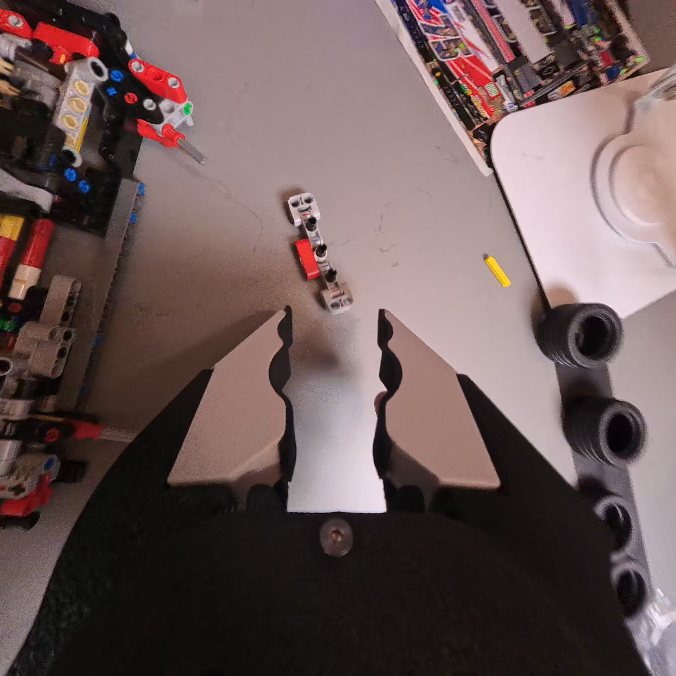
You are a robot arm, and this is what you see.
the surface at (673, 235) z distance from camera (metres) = 0.222
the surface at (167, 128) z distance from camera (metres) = 0.141
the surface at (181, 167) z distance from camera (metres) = 0.160
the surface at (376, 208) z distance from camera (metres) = 0.183
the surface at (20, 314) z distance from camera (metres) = 0.124
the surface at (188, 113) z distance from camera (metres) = 0.148
